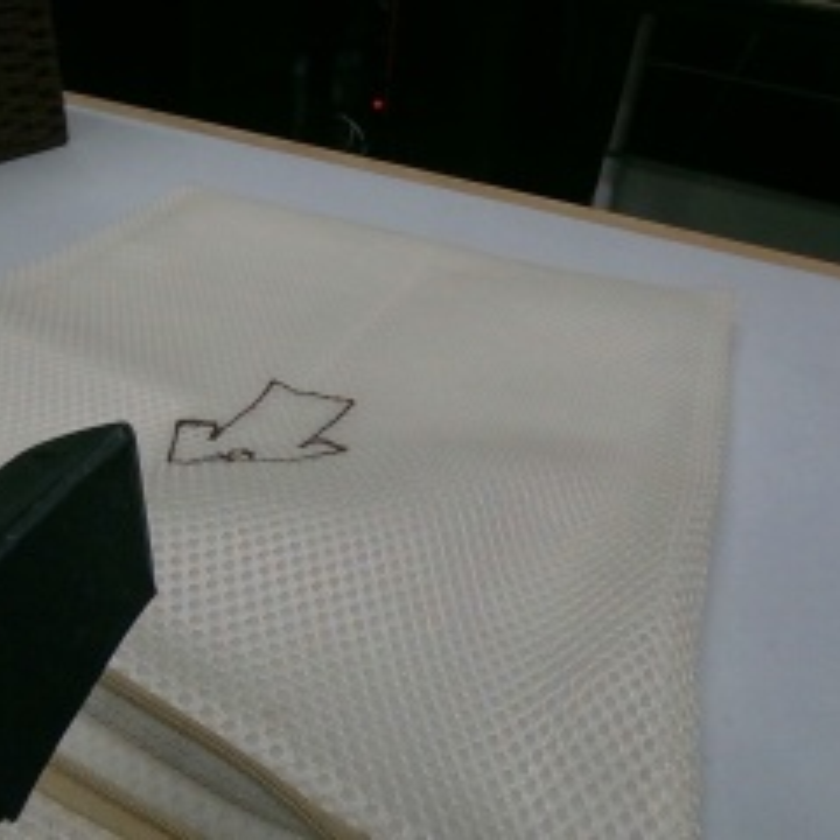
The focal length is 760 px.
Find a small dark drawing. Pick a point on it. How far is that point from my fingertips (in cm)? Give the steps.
Where the fingertips would meet: at (499, 464), depth ≈ 11.2 cm
Small dark drawing: at (264, 425), depth ≈ 25.2 cm
Ahead = object depth − fingertip depth = 25.2 − 11.2 = 14.0 cm
Right of the fingertips ≈ -6.7 cm
Down from the fingertips ≈ -0.5 cm
Total distance = √(ahead² + right² + down²) = √(14.0² + (-6.7)² + (-0.5)²) = 15.5 cm
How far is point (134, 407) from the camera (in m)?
0.254
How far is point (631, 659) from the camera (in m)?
0.177
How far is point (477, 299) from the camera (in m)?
0.341
